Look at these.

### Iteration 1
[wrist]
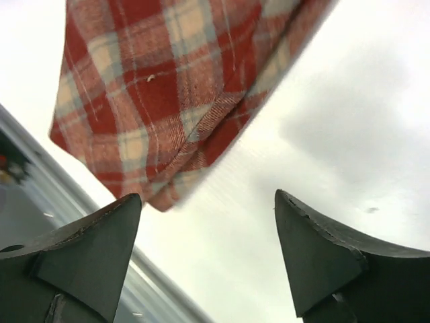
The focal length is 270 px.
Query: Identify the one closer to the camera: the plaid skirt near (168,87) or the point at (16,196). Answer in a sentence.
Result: Looking at the plaid skirt near (168,87) and the point at (16,196), what sits nearer the lens is the plaid skirt near (168,87).
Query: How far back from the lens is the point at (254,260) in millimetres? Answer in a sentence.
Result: The z-distance from the camera to the point at (254,260) is 264 mm.
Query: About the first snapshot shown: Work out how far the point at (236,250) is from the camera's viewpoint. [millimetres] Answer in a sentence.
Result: Relative to the camera, the point at (236,250) sits at a depth of 273 mm.

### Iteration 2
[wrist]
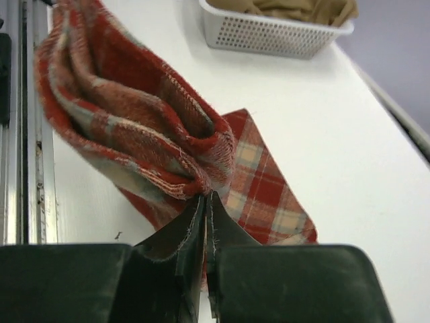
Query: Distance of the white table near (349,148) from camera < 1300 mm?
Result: yes

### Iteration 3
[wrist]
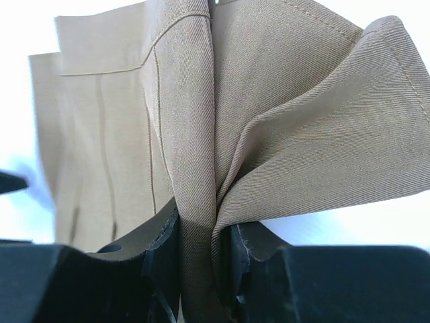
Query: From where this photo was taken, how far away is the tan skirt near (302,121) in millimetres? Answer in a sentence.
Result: The camera sees the tan skirt near (302,121) at a depth of 120 mm.
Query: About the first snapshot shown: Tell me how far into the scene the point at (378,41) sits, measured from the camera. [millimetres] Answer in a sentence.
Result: The depth of the point at (378,41) is 166 mm.
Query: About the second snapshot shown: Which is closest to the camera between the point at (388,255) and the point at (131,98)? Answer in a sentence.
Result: Between the point at (131,98) and the point at (388,255), the nearer to the camera turns out to be the point at (131,98).
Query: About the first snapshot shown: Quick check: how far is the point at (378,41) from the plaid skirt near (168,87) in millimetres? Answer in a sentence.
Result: A straight line from the point at (378,41) to the plaid skirt near (168,87) would be 157 mm long.
